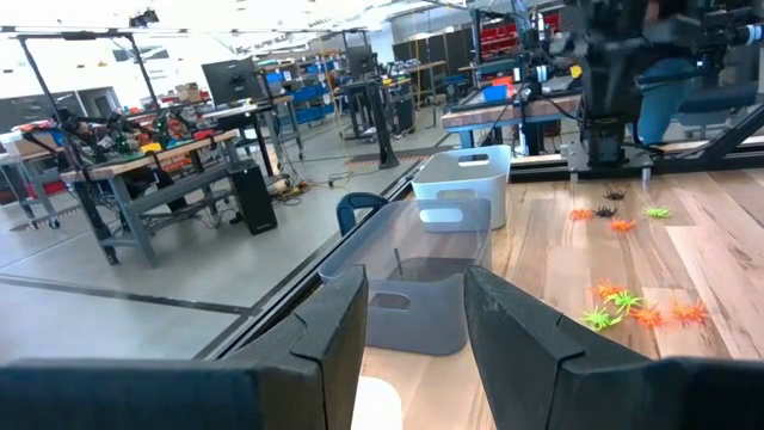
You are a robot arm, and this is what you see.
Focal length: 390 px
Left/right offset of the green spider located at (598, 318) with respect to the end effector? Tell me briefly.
For the green spider located at (598, 318): 18.4 centimeters right.
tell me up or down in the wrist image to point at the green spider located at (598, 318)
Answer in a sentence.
Shift down.
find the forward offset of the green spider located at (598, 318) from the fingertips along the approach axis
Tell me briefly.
About 20.2 centimeters.
